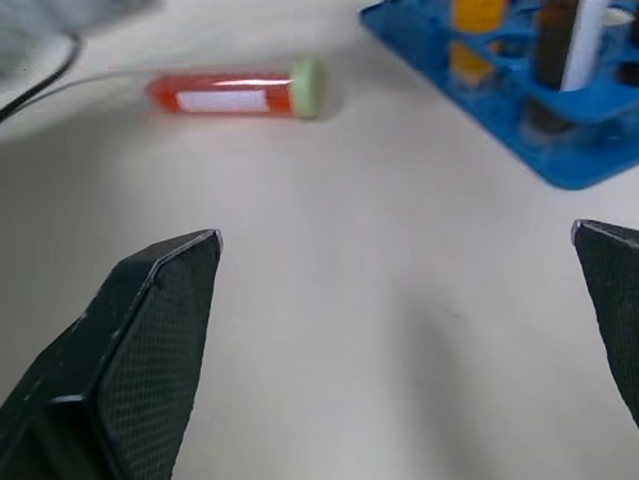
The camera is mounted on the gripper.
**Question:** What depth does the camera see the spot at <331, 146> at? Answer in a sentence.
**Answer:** The spot at <331, 146> sits about 276 millimetres away.

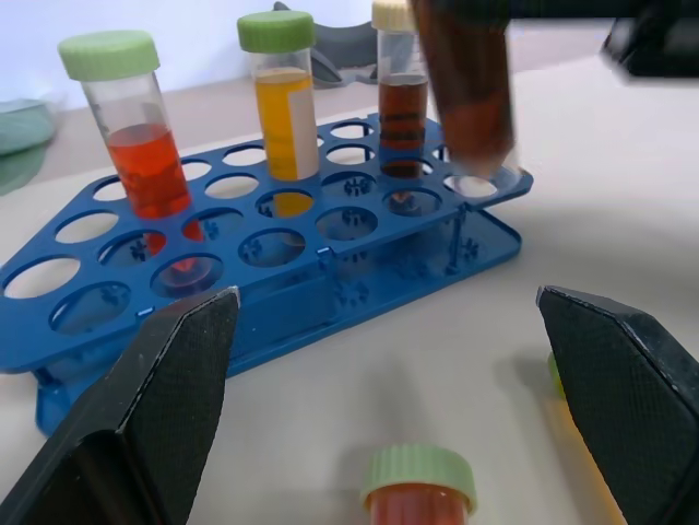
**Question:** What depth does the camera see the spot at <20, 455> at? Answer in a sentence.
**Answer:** The spot at <20, 455> sits about 148 millimetres away.

